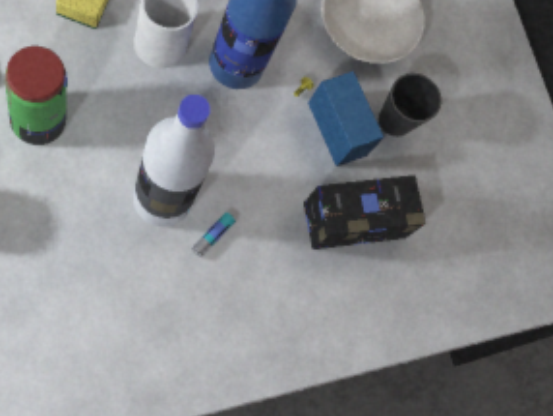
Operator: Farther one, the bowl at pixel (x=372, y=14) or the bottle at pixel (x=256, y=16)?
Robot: the bowl
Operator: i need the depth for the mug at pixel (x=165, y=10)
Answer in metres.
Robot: around 1.26 m
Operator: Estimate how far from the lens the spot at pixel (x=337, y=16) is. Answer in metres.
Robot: around 1.34 m
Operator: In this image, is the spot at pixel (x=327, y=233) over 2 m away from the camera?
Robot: no
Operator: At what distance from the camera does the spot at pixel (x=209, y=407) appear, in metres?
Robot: around 1.16 m
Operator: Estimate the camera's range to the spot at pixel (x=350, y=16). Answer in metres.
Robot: around 1.35 m
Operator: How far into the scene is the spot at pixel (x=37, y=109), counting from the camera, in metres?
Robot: around 1.09 m
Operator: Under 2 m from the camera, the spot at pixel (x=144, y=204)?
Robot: yes
